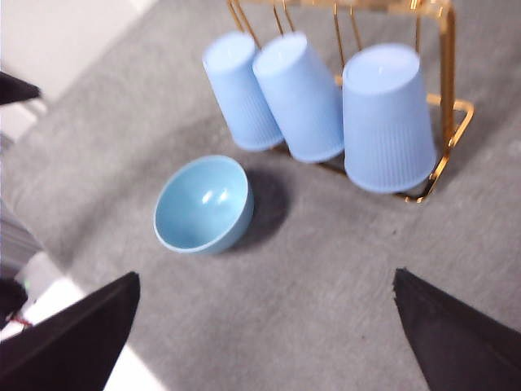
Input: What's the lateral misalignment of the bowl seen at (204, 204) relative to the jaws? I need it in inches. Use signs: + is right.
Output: -3.1
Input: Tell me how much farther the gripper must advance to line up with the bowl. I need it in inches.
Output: 12.4
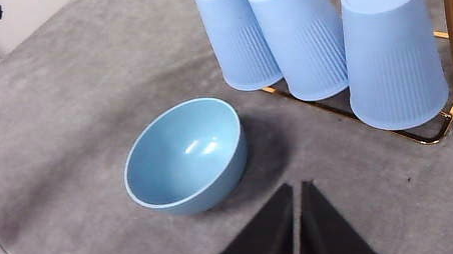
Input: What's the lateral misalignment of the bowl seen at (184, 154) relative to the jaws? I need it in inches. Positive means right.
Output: -4.5
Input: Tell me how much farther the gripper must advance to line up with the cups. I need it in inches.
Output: 8.0
